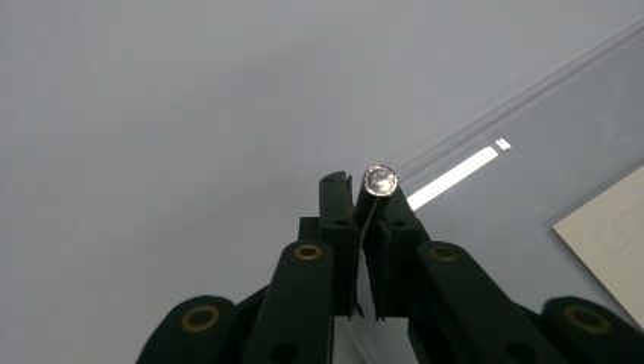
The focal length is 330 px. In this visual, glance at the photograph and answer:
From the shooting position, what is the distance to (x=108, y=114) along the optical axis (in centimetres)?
14.8

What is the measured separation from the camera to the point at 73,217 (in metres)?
0.129

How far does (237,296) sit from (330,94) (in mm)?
93

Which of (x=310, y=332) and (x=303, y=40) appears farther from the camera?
(x=303, y=40)

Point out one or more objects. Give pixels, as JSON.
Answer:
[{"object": "small round-headed stud", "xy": [381, 181]}]

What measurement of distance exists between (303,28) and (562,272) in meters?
0.152

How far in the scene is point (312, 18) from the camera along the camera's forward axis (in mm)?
169

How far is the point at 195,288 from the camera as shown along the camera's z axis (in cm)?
11.8

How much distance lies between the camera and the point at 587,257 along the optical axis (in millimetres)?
119

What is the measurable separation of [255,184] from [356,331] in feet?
0.224

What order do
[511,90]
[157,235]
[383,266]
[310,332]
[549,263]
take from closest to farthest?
[310,332] < [383,266] < [549,263] < [157,235] < [511,90]

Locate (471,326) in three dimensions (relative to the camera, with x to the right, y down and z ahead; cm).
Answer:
(2.2, 2.2, 4.9)

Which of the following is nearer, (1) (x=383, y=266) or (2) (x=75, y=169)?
(1) (x=383, y=266)

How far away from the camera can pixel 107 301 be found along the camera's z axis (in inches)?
4.59

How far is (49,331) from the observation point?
0.371ft

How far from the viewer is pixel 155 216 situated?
5.07 inches

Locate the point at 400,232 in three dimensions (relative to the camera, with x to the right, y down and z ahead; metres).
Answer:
(0.017, 0.011, 0.074)

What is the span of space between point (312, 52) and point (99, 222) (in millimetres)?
119
